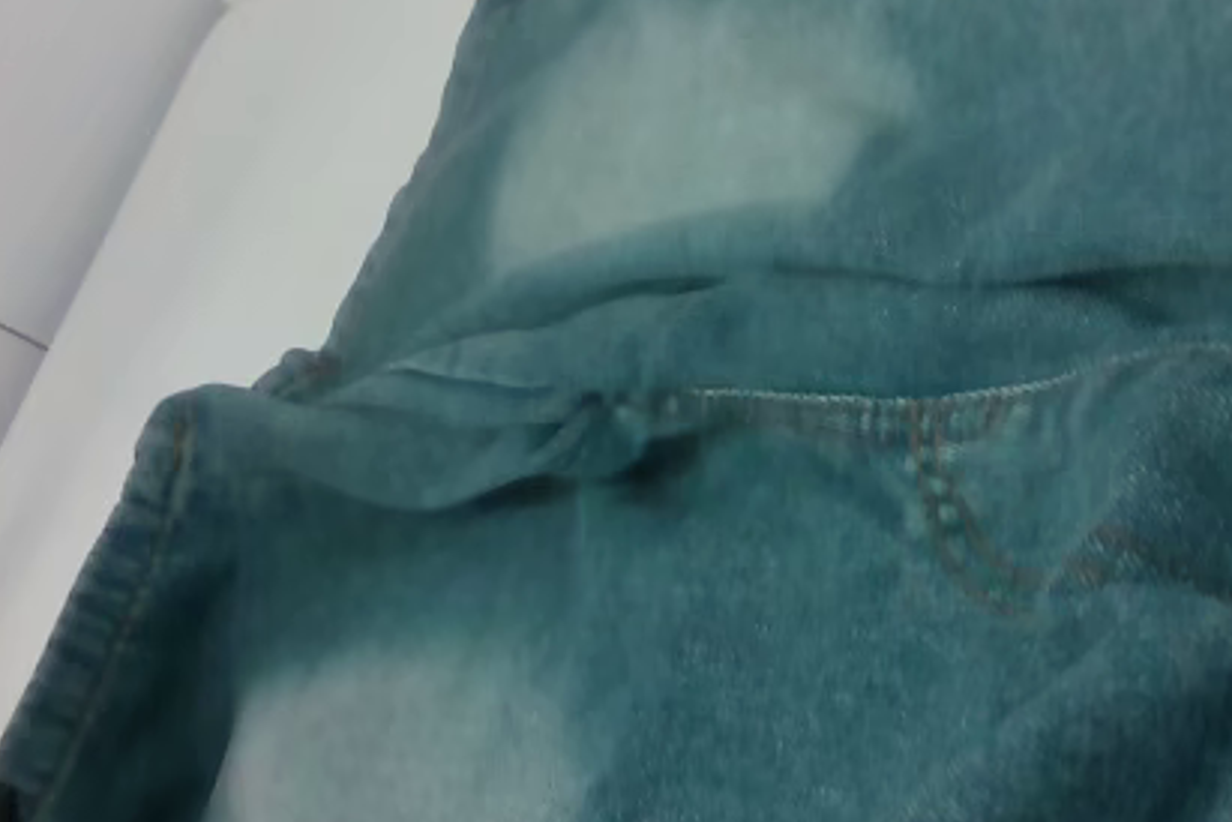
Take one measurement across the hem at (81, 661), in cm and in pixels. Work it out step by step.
Physical span ≈ 12.2 cm
Endpoints: (18, 802), (187, 428)
Apparent span = sqrt((187 - 18)^2 + (802 - 428)^2) = 410 px
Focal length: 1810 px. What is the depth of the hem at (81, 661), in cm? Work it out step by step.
Distance = focal length * physical span / apparent span = 1810 * 12.2 / 410 = 53.9 cm
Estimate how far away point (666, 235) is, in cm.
42.4
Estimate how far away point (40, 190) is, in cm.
93.1
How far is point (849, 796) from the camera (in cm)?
30.9
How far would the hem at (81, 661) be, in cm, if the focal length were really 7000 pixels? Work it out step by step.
Distance = focal length * physical span / apparent span = 7000 * 12.2 / 410 = 208.3 cm
